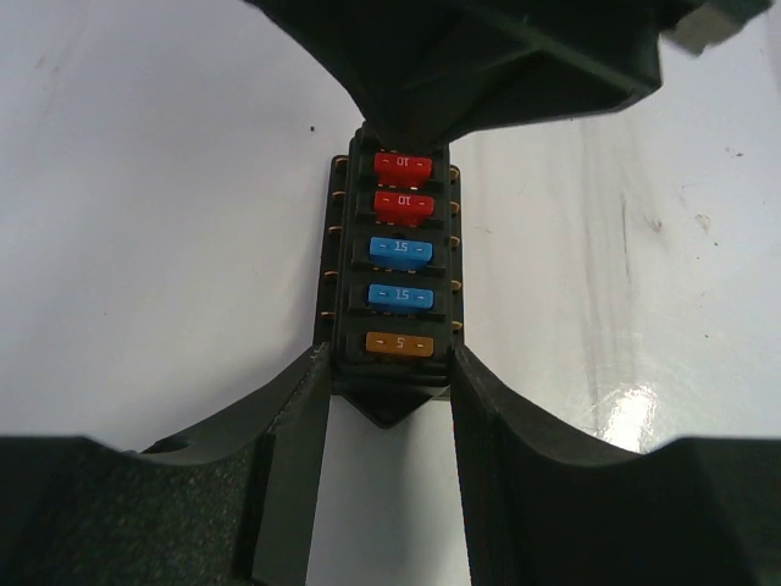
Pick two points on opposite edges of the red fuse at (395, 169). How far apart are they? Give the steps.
Actual size ≈ 1.8 cm
Opposite edges: (375, 167), (430, 174)
Size in pixels = √((430 - 375)² + (174 - 167)²) = 55 px
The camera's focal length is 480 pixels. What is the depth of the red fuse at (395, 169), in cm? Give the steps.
Depth = focal length × actual size / size in pixels = 480 × 1.8 / 55 = 15.7 cm
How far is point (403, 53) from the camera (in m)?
0.095
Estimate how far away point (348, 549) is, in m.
0.146
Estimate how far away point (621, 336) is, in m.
0.183
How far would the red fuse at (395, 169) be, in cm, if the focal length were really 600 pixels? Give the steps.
Depth = focal length × actual size / size in pixels = 600 × 1.8 / 55 = 19.6 cm
